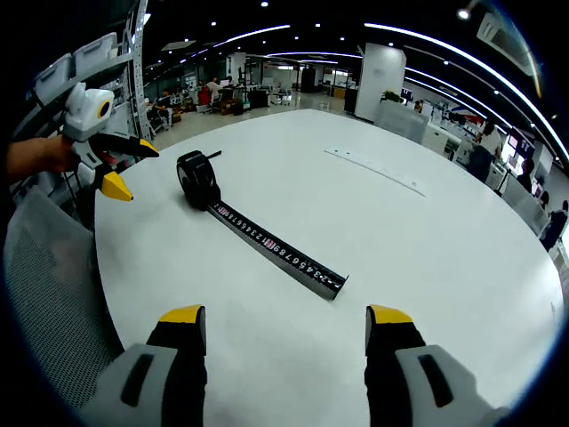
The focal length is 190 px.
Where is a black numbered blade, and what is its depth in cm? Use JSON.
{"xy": [299, 266], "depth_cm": 20.8}
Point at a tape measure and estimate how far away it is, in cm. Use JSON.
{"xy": [196, 175], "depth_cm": 25.4}
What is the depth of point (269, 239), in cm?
23.7
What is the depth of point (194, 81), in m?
3.997
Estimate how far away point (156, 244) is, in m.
0.229
